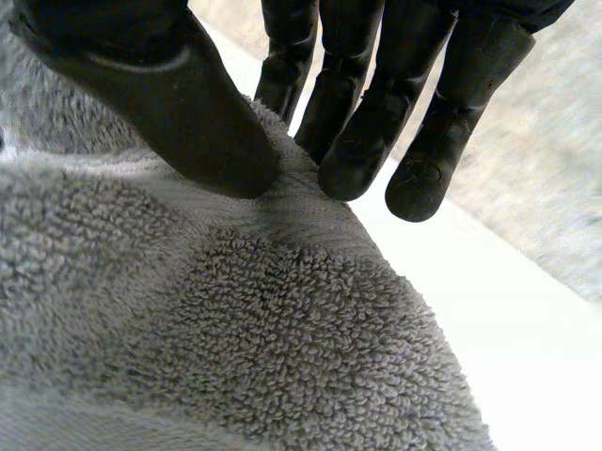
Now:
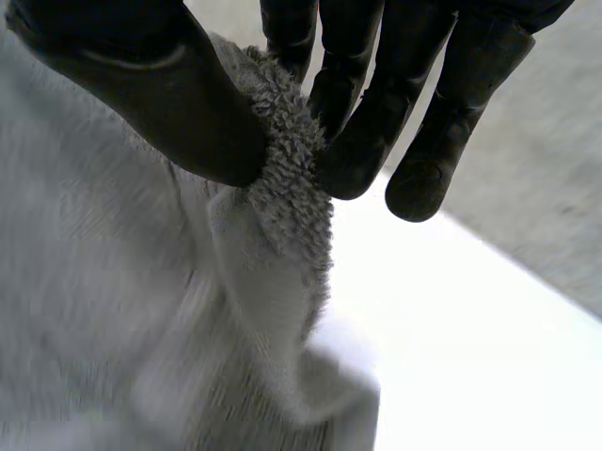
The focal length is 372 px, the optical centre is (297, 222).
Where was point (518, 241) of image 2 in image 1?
[546, 247]
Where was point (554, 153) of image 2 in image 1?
[590, 161]
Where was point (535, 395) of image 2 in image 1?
[567, 398]
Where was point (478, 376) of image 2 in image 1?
[511, 376]
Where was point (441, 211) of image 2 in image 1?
[469, 214]
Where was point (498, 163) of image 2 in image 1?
[531, 168]
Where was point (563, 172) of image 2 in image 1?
[598, 180]
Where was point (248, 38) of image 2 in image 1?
hidden
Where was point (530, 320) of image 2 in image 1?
[558, 325]
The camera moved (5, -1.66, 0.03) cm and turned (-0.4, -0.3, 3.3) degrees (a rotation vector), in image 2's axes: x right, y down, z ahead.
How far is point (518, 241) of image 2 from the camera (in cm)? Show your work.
Match in image 1: (546, 247)
Lens distortion: small
With the camera's turn undone = (546, 247) rotated by (0.4, 0.3, -3.3) degrees = (550, 230)
Shift in x = 550 − 518 = 32 px
Pixels from centre = 550 − 297 = 253 px
Depth = (focal length × move right − pixels from centre × move ahead) ÷ shift = (372 × 5 − 253 × 0.03) ÷ 32 = (1860 − 7.59) ÷ 32 = 1852.41 ÷ 32 = 57.9 cm
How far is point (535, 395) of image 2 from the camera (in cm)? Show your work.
Match in image 1: (567, 398)
Lens distortion: small
With the camera's turn undone = (567, 398) rotated by (0.4, 0.3, -3.3) degrees = (579, 380)
Shift in x = 579 − 535 = 44 px
Pixels from centre = 579 − 297 = 282 px
Depth = (focal length × move right − pixels from centre × move ahead) ÷ shift = (372 × 5 − 282 × 0.03) ÷ 44 = (1860 − 8.46) ÷ 44 = 1851.54 ÷ 44 = 42.1 cm
